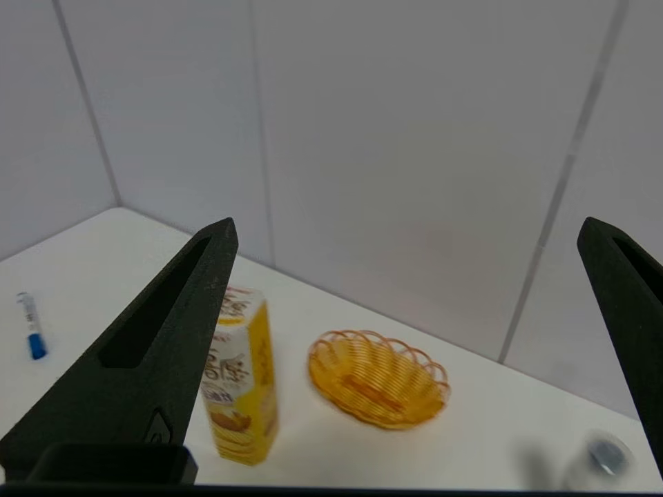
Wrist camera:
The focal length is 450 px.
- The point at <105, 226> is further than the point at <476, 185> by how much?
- Approx. 0.391 meters
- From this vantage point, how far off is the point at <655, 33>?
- Approx. 0.347 meters
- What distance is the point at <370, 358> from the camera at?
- Approx. 0.585 meters
